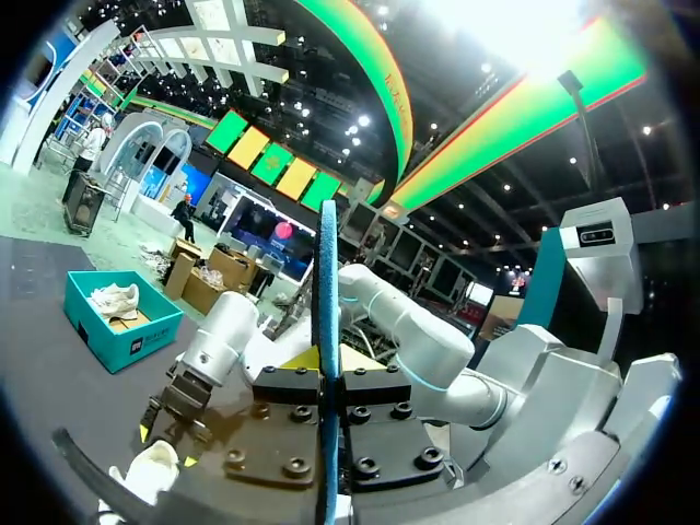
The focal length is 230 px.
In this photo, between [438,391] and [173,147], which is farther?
[173,147]

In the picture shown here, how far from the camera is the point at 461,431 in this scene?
1.294 ft

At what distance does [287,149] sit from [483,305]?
8.07 m

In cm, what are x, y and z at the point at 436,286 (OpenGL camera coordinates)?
(110.5, -28.5, -251.9)

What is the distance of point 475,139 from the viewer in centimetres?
340.1

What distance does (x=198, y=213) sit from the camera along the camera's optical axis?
20.856ft

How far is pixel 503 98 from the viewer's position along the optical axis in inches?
88.68

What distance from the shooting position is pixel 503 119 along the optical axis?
258.4 cm

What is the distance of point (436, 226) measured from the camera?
24.169 feet

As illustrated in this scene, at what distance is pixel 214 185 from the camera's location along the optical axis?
6.37 meters

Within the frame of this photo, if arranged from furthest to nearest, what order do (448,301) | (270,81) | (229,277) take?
(270,81), (229,277), (448,301)

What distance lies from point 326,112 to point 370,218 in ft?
15.93

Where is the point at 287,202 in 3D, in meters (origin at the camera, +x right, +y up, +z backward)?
(-1.694, 1.823, -6.934)

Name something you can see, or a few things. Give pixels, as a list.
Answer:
- insole (327, 295)

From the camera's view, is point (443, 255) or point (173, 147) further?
point (173, 147)

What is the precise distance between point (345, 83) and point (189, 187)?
5537 mm

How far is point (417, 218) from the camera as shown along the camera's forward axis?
7348 mm

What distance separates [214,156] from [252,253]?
3.70m
